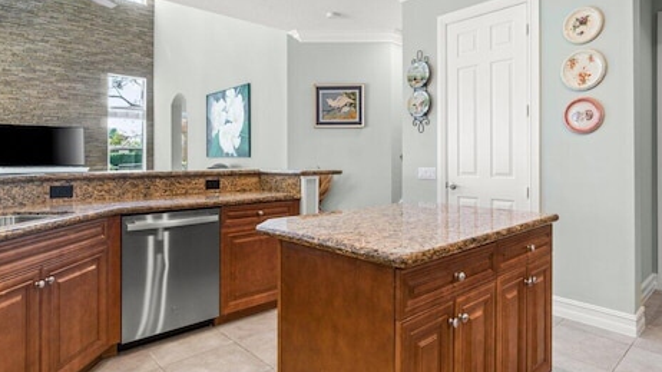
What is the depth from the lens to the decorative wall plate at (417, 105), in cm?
373.9
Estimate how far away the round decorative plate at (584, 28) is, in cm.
276.4
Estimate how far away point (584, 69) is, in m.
2.754
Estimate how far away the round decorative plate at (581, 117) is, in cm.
275.6
